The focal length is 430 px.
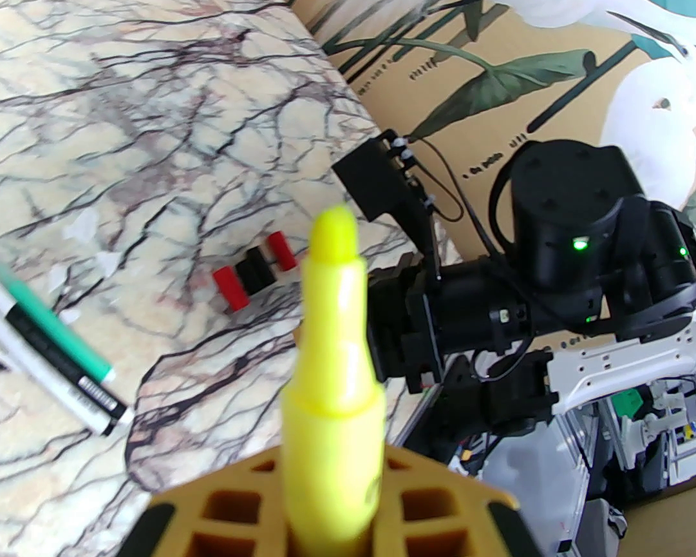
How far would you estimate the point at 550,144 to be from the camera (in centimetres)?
18.2

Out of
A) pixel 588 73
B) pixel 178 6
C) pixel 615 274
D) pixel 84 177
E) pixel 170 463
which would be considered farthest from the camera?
pixel 588 73

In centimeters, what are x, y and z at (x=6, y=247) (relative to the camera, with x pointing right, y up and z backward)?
(-24.5, 1.6, -23.2)

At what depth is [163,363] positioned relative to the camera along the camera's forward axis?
0.298 m

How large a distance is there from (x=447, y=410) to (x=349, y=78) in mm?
578

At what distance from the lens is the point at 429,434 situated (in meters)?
0.468

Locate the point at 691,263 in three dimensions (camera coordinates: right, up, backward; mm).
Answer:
(206, 4, -190)

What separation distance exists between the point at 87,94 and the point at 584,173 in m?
0.404

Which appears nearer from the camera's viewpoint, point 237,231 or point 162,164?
point 162,164

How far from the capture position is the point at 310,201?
486mm

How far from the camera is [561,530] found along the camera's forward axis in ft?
2.071

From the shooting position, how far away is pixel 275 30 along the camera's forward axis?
0.586m

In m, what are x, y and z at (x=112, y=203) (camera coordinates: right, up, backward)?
(-0.193, 0.059, -0.312)

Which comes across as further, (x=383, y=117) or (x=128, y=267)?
(x=383, y=117)

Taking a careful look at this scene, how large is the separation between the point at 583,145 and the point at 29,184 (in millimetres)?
372

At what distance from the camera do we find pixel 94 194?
30.0cm

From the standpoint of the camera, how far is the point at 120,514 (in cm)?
22.6

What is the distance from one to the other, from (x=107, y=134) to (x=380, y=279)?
10.93 inches

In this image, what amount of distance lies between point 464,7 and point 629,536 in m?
3.411

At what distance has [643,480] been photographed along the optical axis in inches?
87.29

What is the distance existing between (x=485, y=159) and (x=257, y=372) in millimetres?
517

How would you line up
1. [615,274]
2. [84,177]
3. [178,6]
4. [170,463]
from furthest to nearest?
[178,6], [84,177], [170,463], [615,274]
